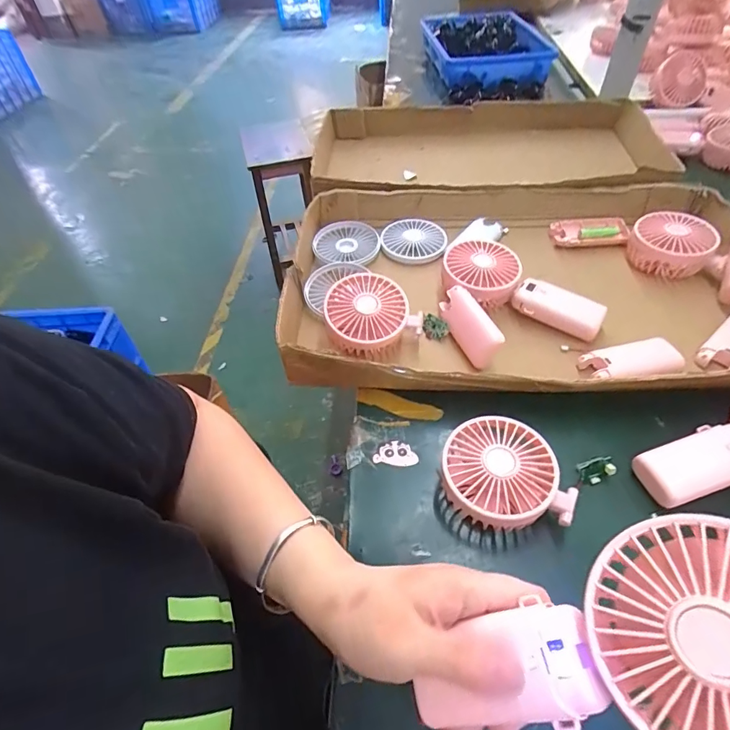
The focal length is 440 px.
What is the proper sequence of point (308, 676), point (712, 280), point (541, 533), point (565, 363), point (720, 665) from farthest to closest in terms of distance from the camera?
point (712, 280)
point (565, 363)
point (541, 533)
point (308, 676)
point (720, 665)

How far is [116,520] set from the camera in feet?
0.653

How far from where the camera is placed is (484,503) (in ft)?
1.078

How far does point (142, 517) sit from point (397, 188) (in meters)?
0.514

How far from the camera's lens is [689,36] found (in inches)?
32.73

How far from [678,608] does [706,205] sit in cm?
56.2

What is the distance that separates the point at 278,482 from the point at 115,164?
86.24 inches

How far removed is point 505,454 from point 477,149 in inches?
25.70

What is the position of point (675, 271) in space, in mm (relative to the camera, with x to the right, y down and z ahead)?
(364, -110, 509)

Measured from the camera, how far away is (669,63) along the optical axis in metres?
0.743

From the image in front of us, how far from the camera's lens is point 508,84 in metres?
0.959

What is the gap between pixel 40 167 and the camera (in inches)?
81.11

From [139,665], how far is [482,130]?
86.5 cm

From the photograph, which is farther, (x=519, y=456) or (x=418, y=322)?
(x=418, y=322)

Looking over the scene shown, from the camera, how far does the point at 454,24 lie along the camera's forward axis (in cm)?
115.0

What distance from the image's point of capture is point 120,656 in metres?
0.182

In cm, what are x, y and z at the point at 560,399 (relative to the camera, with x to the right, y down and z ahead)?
(19.8, 3.5, 44.0)

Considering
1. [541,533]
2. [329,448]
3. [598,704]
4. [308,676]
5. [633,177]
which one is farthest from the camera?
[329,448]

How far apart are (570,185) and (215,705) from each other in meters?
0.655

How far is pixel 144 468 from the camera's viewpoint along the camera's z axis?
23.3cm

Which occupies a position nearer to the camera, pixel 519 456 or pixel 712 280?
pixel 519 456

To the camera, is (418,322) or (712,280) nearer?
(418,322)

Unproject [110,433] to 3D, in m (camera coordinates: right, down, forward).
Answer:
(-0.123, 0.033, 0.214)
